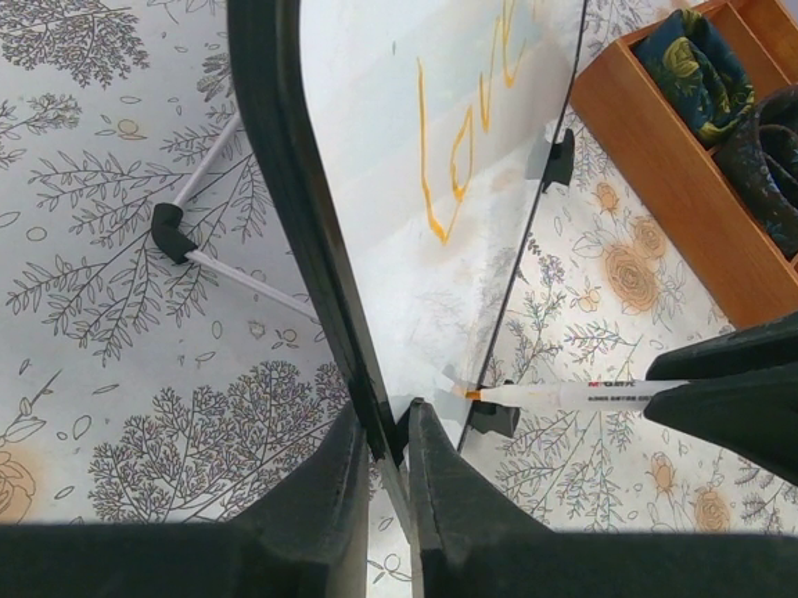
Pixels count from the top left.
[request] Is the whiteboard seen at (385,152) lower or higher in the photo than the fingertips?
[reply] Higher.
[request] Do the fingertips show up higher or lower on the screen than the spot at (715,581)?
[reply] Higher.
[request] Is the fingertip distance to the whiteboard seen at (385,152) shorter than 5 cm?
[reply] No.
